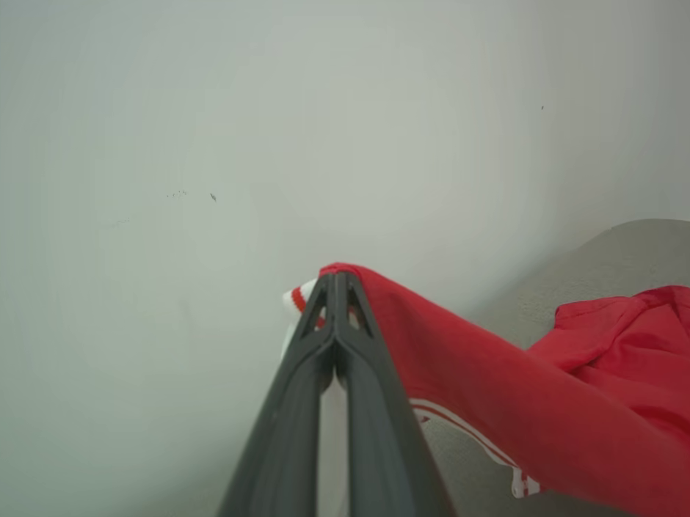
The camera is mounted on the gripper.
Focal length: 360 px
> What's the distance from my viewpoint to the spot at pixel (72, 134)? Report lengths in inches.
13.8 in
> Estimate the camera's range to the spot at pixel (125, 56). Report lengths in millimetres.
360 mm
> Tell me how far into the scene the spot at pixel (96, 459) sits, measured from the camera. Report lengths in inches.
15.9 in
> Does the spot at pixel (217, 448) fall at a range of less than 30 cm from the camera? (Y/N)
N
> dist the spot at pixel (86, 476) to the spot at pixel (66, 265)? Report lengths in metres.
0.269 m
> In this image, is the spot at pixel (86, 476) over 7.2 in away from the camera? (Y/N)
Y
